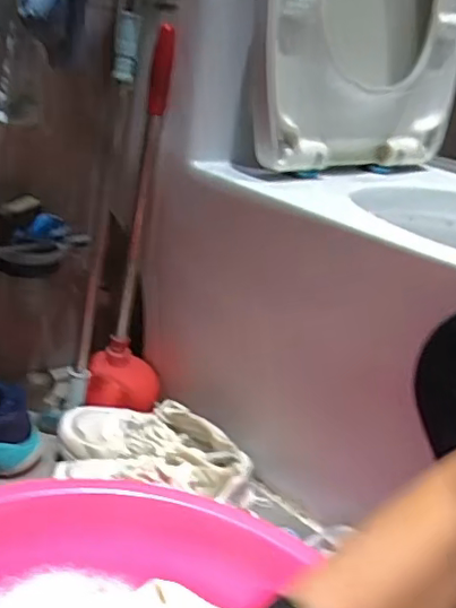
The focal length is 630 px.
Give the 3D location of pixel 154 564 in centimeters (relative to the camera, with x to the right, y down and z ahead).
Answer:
(-6.9, 24.1, 57.0)

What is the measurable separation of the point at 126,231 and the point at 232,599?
0.56 metres

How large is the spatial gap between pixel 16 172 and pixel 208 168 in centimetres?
26.6

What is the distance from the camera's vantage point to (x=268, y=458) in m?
0.89

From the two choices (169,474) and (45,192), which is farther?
(45,192)

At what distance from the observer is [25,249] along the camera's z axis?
31.29 inches

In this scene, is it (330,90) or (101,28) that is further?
(101,28)

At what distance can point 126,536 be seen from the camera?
0.57 meters

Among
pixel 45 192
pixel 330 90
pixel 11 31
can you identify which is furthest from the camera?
pixel 45 192

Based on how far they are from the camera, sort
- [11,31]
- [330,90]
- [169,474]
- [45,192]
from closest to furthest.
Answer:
[11,31] < [169,474] < [330,90] < [45,192]

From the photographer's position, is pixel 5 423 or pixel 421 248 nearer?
pixel 421 248

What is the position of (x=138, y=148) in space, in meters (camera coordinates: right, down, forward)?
(-0.123, -0.209, 0.840)

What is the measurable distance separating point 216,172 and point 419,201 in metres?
0.28

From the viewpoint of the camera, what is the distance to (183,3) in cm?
74.2

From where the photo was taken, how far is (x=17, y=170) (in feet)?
2.71

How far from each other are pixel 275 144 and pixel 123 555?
19.41 inches

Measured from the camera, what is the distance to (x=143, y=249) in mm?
922

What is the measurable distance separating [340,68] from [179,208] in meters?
0.27

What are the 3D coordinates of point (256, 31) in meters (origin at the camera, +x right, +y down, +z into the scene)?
(0.031, -0.333, 0.782)

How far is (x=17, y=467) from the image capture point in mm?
794

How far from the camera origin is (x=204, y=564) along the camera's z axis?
568 millimetres

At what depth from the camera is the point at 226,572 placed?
0.56 meters

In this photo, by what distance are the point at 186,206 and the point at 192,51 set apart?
0.20 meters
